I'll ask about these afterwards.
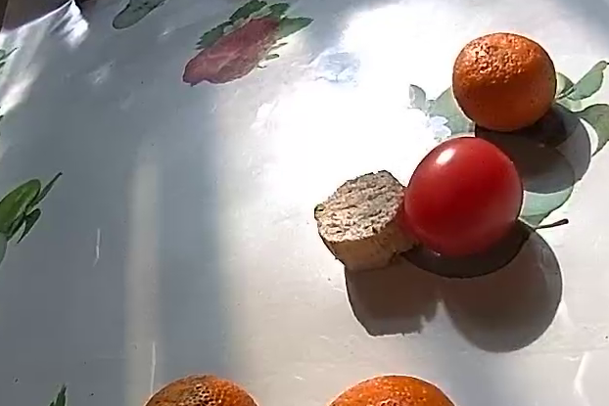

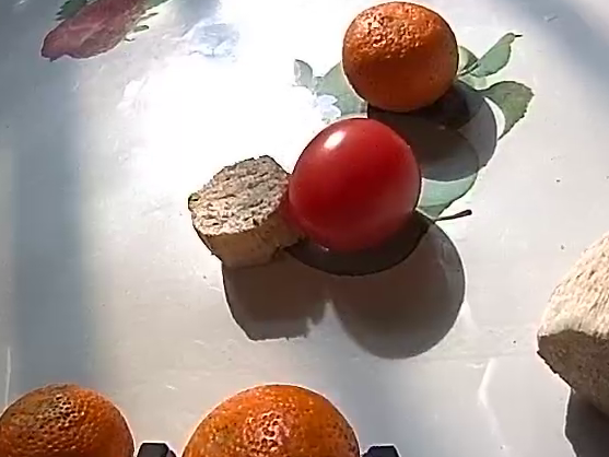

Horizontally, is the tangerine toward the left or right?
right
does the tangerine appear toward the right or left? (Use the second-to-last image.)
right
